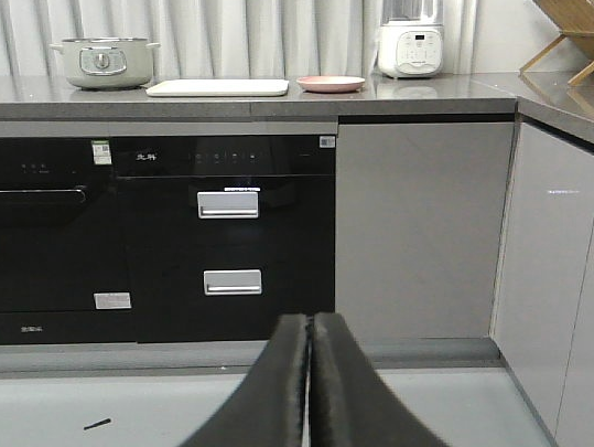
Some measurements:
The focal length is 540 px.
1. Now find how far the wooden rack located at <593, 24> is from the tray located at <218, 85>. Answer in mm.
~1096 millimetres
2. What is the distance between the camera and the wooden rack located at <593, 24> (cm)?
~156.6 centimetres
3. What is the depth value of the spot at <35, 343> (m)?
~1.645 metres
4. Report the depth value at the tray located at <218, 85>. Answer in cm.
~159.6 centimetres
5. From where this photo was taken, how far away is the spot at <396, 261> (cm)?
~155.0 centimetres
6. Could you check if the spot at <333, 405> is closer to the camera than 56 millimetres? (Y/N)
N
